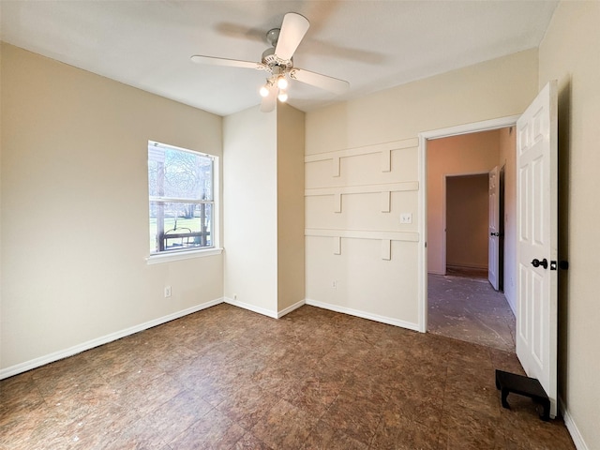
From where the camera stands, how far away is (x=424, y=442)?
4.74ft

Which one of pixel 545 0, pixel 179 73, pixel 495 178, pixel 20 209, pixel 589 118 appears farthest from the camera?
pixel 495 178

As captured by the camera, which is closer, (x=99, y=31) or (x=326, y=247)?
(x=99, y=31)

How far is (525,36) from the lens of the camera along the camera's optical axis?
2.02m

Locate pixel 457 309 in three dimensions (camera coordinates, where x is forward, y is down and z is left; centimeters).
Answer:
(336, 109, -202)

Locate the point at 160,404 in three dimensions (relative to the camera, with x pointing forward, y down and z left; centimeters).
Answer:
(175, 120, 93)

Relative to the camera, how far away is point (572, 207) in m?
1.55

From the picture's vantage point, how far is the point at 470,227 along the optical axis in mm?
6141

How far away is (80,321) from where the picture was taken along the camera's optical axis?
2.43 m

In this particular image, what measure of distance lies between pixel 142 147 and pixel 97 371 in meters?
2.13

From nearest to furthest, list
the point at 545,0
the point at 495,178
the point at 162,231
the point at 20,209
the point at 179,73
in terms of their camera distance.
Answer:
the point at 545,0, the point at 20,209, the point at 179,73, the point at 162,231, the point at 495,178

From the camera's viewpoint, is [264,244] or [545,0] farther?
[264,244]

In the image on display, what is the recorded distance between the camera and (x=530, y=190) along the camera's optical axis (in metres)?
1.92

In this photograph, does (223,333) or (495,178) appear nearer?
(223,333)

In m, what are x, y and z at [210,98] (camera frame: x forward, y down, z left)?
(3.05, -1.46, 1.04)

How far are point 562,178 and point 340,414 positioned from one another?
2.06m

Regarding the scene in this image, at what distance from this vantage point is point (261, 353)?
2.36m

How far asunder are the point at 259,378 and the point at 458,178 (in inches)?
249

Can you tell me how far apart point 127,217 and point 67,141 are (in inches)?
32.4

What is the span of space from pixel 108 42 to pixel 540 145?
3224 mm

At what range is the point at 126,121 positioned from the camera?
8.85 ft

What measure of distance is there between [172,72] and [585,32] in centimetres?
295

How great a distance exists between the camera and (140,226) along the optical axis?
2846 mm
